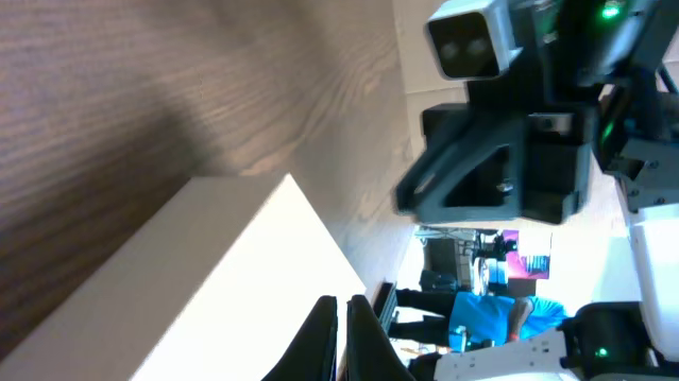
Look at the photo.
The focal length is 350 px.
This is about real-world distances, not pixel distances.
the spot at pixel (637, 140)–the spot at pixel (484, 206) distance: 0.123 m
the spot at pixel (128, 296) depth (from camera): 0.197 m
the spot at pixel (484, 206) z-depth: 0.198 m
